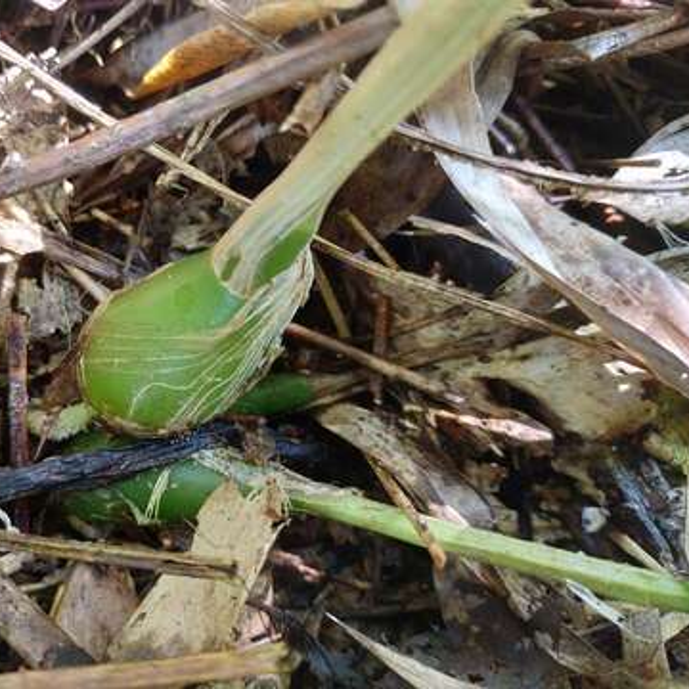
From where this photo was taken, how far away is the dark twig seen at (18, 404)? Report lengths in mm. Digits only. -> 334
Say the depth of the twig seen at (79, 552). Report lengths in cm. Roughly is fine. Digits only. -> 31
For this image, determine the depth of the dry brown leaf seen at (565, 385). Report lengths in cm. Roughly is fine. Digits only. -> 34
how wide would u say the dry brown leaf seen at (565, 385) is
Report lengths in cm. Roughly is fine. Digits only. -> 2
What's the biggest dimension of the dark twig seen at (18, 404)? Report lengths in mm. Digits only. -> 48
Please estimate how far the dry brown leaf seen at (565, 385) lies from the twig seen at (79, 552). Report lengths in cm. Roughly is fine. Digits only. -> 12
